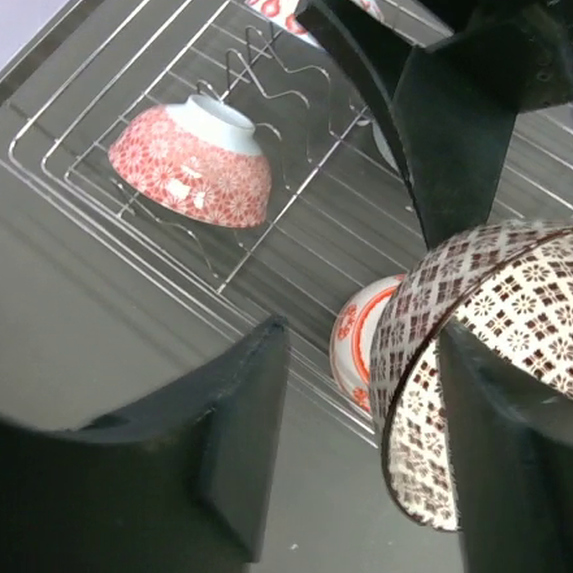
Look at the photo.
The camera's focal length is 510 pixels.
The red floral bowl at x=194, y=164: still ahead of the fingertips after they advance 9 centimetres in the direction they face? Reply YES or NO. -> YES
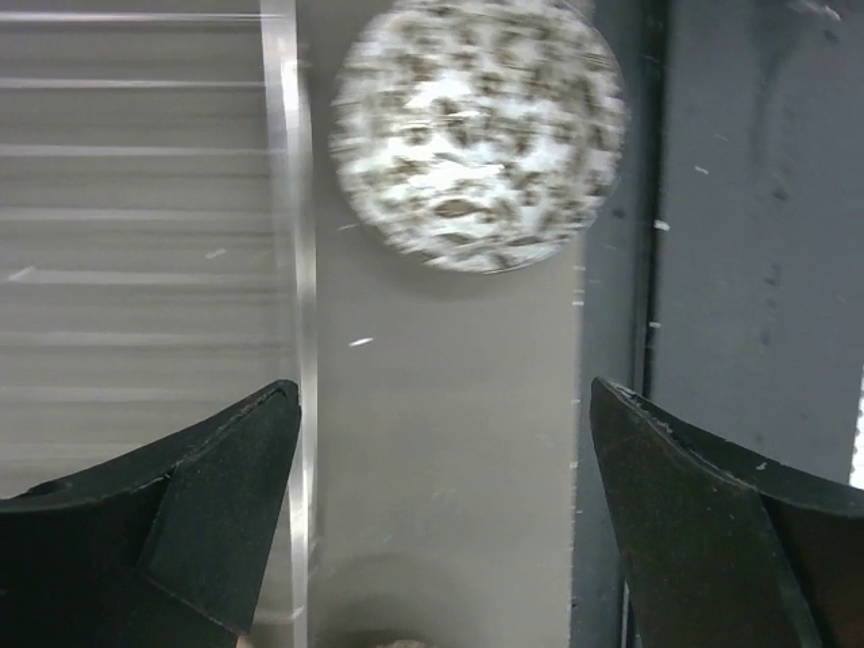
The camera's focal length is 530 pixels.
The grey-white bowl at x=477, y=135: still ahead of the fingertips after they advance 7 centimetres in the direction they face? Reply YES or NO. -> YES
